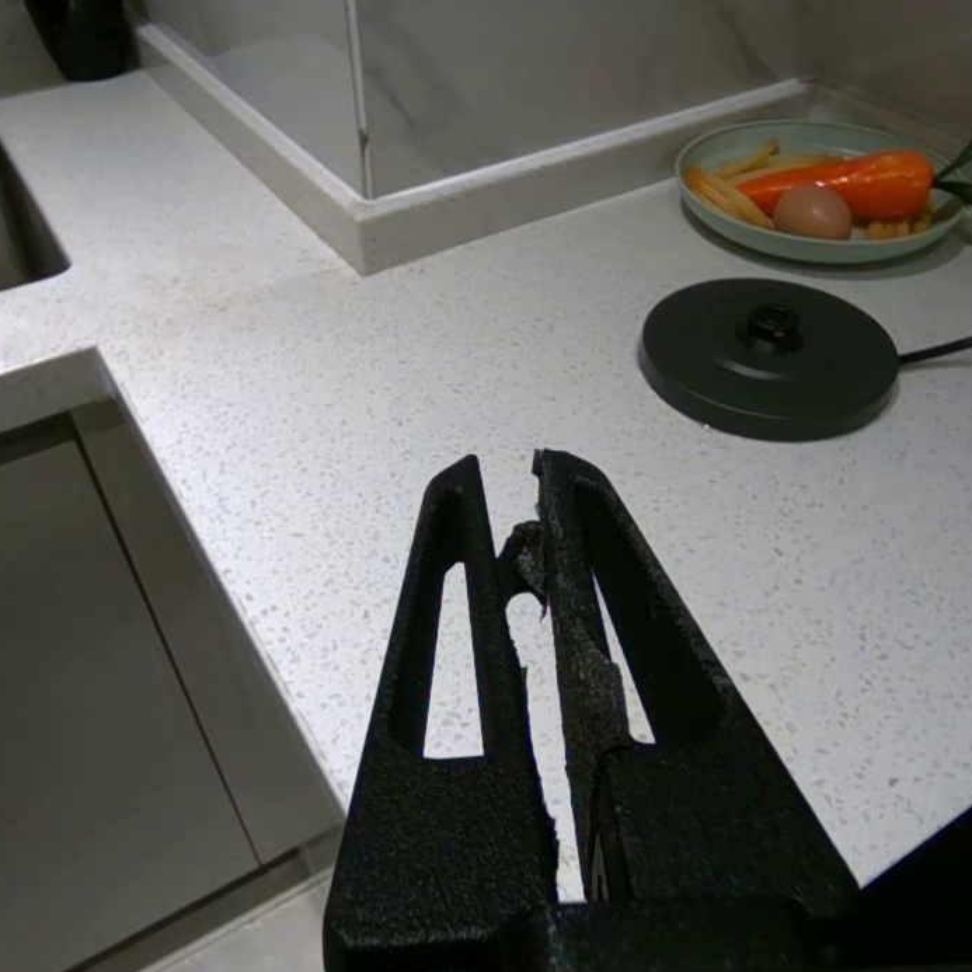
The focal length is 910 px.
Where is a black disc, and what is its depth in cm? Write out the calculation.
Position in the image: (769, 359)
Edge pixels: (643, 336), (894, 382)
Size in pixels = √((894 − 643)² + (382 − 336)²) = 255 px
Physical size ≈ 13.9 cm
Depth = focal length × physical size / size in pixels = 910 × 13.9 / 255 = 49.6 cm
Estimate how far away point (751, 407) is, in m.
0.481
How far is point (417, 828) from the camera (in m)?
0.080
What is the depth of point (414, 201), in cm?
60.7
